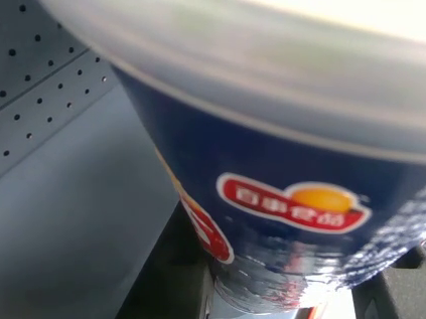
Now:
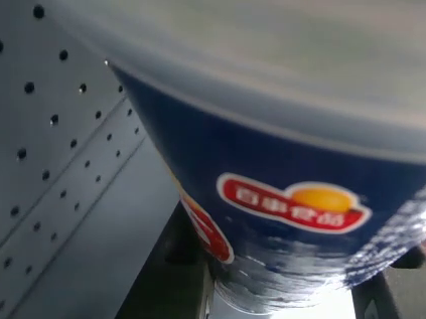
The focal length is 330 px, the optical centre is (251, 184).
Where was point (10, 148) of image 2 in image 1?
[5, 44]
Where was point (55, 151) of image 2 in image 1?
[36, 62]
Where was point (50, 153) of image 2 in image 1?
[33, 62]
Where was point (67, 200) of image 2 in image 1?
[42, 108]
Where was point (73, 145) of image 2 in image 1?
[50, 65]
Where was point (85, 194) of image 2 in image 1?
[56, 111]
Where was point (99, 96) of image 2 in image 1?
[72, 35]
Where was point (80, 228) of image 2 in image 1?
[50, 138]
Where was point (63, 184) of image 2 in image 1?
[40, 93]
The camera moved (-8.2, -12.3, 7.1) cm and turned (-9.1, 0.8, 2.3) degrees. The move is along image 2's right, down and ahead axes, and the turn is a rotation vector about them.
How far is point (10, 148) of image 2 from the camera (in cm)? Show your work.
In image 1: (5, 44)
Lens distortion: small
Corrected for the turn = (5, 44) rotated by (9.1, -0.8, -2.3) degrees = (-31, -13)
Disparity in y = -13 - 148 = -161 px
Pixels from centre = -13 - 184 = -197 px
Depth = (focal length · move down - pixels from centre · move ahead) / disparity = (330 · (-12.3) - (-197) · 7.1) / (-161) = (-4059 - (-1398.7)) / (-161) = -2660.3 / (-161) = 16.5 cm
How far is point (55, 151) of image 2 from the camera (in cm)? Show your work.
In image 1: (36, 62)
Lens distortion: small
Corrected for the turn = (36, 62) rotated by (9.1, -0.8, -2.3) degrees = (7, 6)
Disparity in y = 6 - 151 = -145 px
Pixels from centre = 6 - 184 = -178 px
Depth = (focal length · move down - pixels from centre · move ahead) / disparity = (330 · (-12.3) - (-178) · 7.1) / (-145) = (-4059 - (-1263.8)) / (-145) = -2795.2 / (-145) = 19.3 cm
